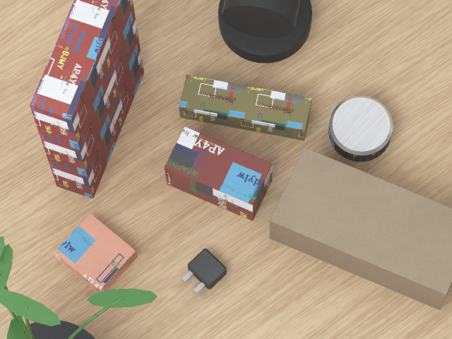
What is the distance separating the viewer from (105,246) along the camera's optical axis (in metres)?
2.327

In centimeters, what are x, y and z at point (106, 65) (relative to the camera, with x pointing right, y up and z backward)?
(-14.7, 12.8, -218.5)

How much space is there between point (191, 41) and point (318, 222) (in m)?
0.342

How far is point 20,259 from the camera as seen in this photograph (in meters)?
2.354

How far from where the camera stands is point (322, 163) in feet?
7.570

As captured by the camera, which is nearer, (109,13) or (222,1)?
(109,13)

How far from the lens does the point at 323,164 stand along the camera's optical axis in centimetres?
230.7

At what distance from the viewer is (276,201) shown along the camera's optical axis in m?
2.375

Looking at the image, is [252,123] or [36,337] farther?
[252,123]

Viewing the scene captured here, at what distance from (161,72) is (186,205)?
19.5 centimetres

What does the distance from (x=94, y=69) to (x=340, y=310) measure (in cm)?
47.3

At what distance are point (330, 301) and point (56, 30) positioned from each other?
537 mm

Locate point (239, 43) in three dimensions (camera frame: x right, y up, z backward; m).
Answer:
(0.019, 0.171, -2.413)

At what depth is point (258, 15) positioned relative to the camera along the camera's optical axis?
231.5 centimetres

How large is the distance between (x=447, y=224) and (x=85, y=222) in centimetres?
47.2

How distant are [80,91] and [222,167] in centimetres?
28.6

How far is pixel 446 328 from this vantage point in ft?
7.594

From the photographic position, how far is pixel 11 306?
74.76 inches

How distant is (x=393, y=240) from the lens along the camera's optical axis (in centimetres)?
227.2

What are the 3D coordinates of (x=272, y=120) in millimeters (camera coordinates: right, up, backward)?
(63, 65, -2369)
